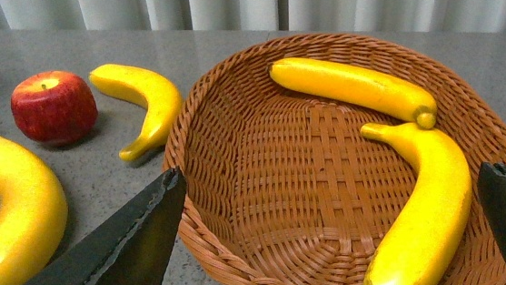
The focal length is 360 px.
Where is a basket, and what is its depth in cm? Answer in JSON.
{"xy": [295, 198], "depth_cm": 28.1}
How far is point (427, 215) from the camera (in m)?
0.223
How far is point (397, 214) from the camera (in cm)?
26.7
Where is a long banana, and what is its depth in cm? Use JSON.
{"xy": [143, 87], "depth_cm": 38.6}
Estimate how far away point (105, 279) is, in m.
0.064
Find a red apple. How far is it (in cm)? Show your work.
Pixel: (53, 106)
Edges: (42, 73), (66, 144)
Apparent span = √((66 - 42)² + (144 - 73)²) = 75 px
True span ≈ 7.1 cm
Depth = focal length · true span / apparent span = 360 · 7.1 / 75 = 34.1 cm
